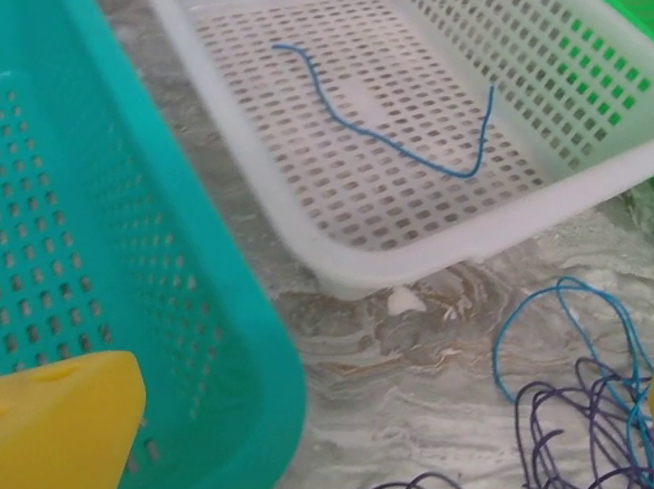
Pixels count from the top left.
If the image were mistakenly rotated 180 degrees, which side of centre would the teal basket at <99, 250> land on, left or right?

right

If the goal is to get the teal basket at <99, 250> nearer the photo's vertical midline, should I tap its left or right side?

left

